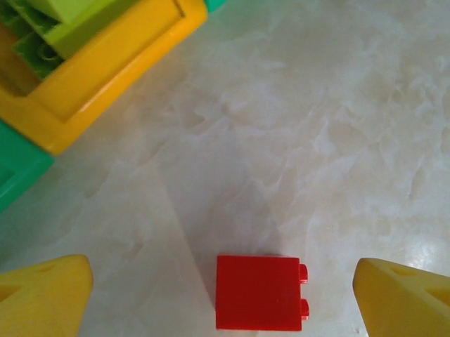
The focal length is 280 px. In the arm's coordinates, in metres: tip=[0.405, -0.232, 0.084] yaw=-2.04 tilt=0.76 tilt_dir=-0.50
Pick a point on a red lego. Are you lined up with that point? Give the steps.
Red lego: at (259, 292)
Spot straight below the gripper: (219, 268)
Gap right in the picture ≈ 0.017 m
Gap up in the picture ≈ -0.010 m
Picture right, in the arm's axes = (cos(yaw), sin(yaw)) = (cos(-2.04), sin(-2.04)) = (-0.452, -0.892)
Picture up, in the arm's axes = (-sin(yaw), cos(yaw)) = (0.892, -0.452)
Move = gap right * picture right + gap up * picture up = 0.017 * (-0.452, -0.892) + (-0.010) * (0.892, -0.452) = (-0.017, -0.011) m
New position = tip + move = (0.405, -0.232) + (-0.017, -0.011) = (0.388, -0.243) m
Distance to move = sqrt((-0.017)^2 + (-0.011)^2) = 0.02025 m
Lined up (within 0.02 m)? 0.02025 >= 0.02, so no
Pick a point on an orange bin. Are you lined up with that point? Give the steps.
Orange bin: at (106, 70)
Spot straight below the gripper: (219, 268)
Gap right in the picture ≈ -0.060 m
Gap up in the picture ≈ 0.097 m
Picture right, in the arm's axes = (cos(yaw), sin(yaw)) = (cos(-2.04), sin(-2.04)) = (-0.452, -0.892)
Picture up, in the arm's axes = (-sin(yaw), cos(yaw)) = (0.892, -0.452)
Move = gap right * picture right + gap up * picture up = -0.060 * (-0.452, -0.892) + 0.097 * (0.892, -0.452) = (0.114, 0.010) m
New position = tip + move = (0.405, -0.232) + (0.114, 0.010) = (0.519, -0.222) m
Distance to move = sqrt(0.114^2 + 0.010^2) = 0.114 m
Lined up (within 0.02 m)? 0.114 >= 0.02, so no
